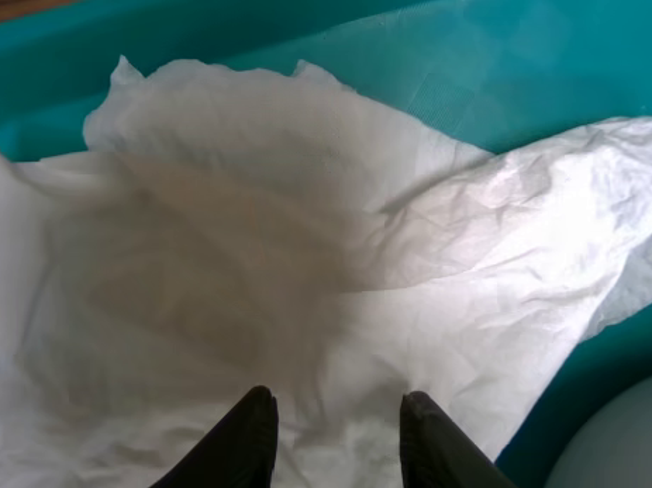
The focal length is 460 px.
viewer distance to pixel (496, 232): 10.1 cm.
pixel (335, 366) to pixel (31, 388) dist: 6.7 cm.
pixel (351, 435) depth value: 10.6 cm.
